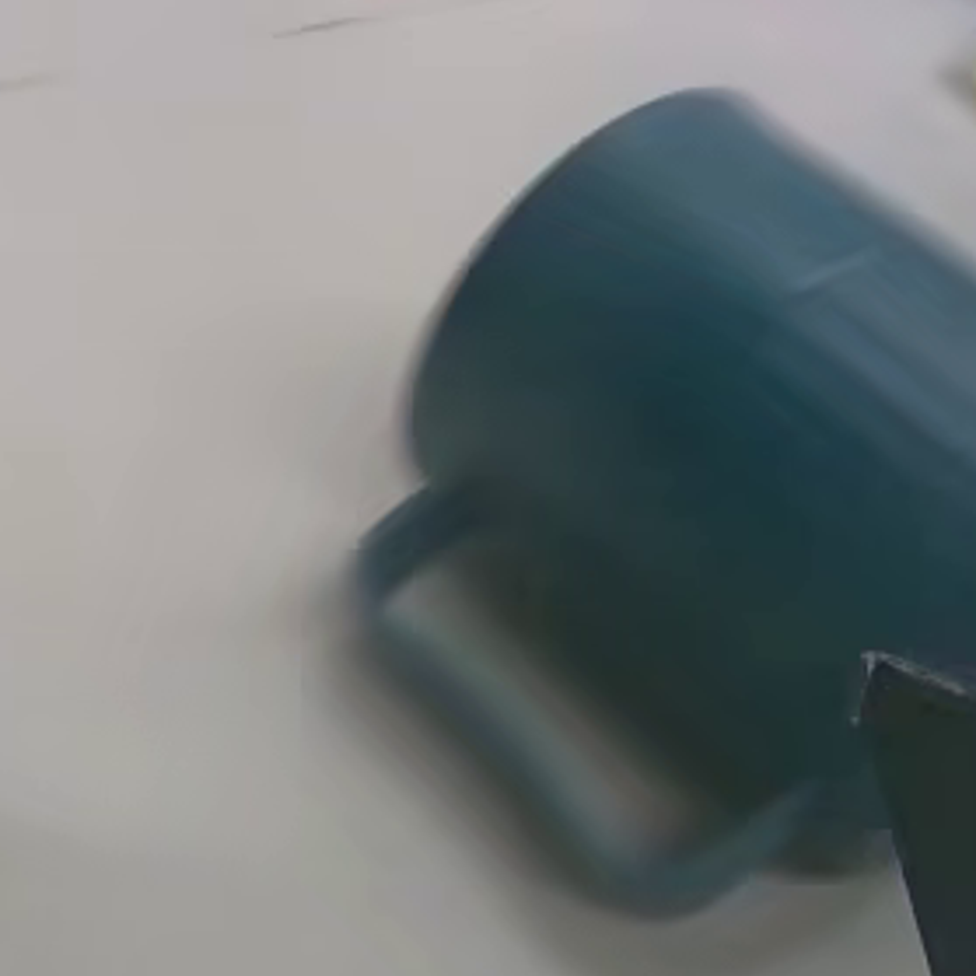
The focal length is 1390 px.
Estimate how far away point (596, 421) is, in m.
0.191
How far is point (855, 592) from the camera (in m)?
0.171
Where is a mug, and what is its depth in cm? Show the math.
Position in the image: (739, 439)
Edges: (554, 833), (957, 256)
Apparent span = √((957 - 554)² + (833 - 256)²) = 704 px
Actual span ≈ 9.8 cm
Depth = focal length · actual span / apparent span = 1390 · 9.8 / 704 = 19.3 cm
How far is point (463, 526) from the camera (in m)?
0.219
